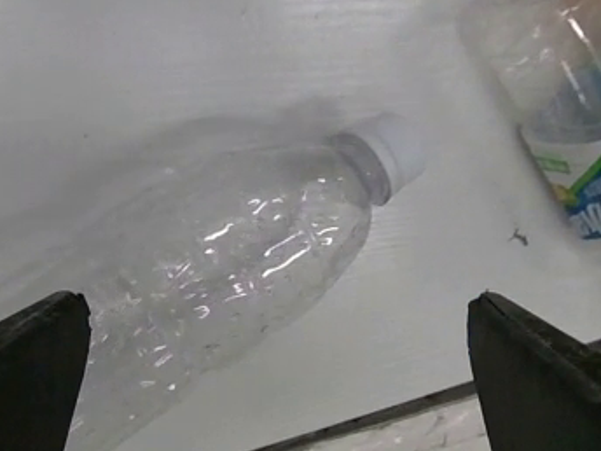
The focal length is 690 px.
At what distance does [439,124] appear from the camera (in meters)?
0.318

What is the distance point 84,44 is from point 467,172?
0.603ft

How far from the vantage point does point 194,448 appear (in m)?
0.297

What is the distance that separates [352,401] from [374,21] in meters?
0.175

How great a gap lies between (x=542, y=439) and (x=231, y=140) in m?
0.198

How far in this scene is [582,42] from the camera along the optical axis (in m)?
0.268

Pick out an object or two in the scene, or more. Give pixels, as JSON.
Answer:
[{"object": "clear bottle", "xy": [215, 252]}]

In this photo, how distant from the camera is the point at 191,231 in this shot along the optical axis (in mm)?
276

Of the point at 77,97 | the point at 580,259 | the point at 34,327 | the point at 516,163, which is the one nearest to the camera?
the point at 34,327

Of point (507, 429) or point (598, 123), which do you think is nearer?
point (507, 429)

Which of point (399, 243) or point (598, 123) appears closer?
point (598, 123)

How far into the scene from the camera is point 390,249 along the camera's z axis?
0.319m

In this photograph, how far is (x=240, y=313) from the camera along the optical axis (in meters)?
0.289

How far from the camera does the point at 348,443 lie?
330mm

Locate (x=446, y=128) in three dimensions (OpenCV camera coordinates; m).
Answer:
(0.068, -0.046, 0.320)

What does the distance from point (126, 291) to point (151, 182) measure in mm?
44

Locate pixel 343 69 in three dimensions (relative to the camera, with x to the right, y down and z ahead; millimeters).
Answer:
(18, -67, 292)

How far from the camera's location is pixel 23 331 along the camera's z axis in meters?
0.113
